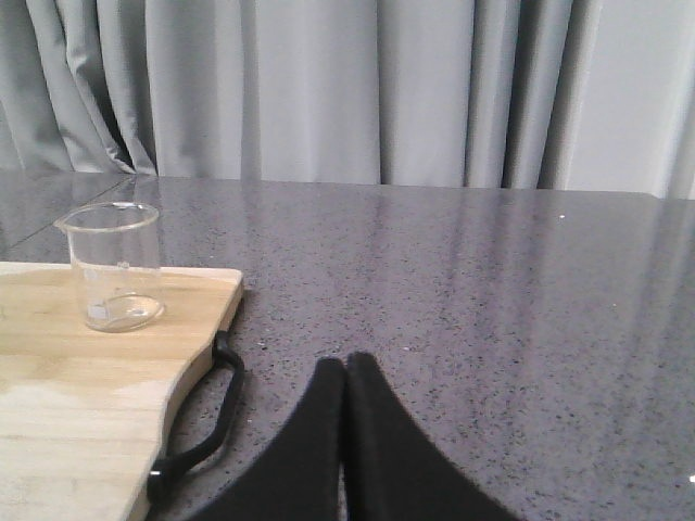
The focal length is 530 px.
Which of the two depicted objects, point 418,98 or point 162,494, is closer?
point 162,494

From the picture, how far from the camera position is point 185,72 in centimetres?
66.4

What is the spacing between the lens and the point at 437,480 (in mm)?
71

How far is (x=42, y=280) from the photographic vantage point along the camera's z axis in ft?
1.195

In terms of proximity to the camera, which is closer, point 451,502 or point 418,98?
point 451,502

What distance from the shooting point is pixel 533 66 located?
0.666 m

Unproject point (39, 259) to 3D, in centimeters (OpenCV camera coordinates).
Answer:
(-26.0, 0.9, 44.8)

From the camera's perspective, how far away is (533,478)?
23.6 centimetres

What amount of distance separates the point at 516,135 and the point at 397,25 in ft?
0.682

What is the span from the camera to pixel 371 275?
0.436 metres

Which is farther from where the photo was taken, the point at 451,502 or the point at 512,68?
the point at 512,68

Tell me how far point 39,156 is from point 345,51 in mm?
420

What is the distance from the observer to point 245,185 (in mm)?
687

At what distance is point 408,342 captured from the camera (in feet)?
1.105

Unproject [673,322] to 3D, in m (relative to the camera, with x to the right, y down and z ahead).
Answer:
(0.222, 0.051, 0.369)

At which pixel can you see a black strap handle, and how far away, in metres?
(205,419), 0.261 metres

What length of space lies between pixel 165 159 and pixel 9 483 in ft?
1.795

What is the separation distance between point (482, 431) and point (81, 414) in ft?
0.608

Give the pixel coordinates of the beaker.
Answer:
[112, 266]
